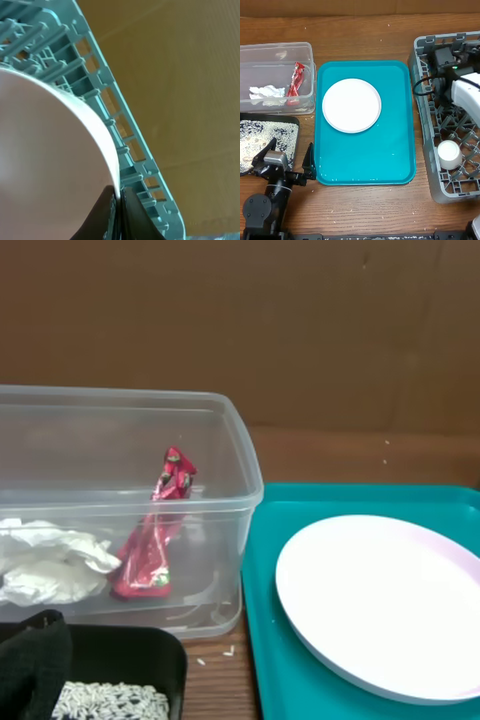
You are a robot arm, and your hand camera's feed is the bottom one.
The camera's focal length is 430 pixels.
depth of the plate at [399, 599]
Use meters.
Approximately 0.328 meters.
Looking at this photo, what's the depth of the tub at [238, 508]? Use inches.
Approximately 10.2 inches.
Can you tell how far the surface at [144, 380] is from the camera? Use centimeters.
Approximately 59.1 centimeters.
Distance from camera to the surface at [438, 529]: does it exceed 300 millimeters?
Yes.
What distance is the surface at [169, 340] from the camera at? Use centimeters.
Approximately 56.5 centimeters.
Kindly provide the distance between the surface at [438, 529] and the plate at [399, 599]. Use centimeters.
Approximately 13.3 centimeters.
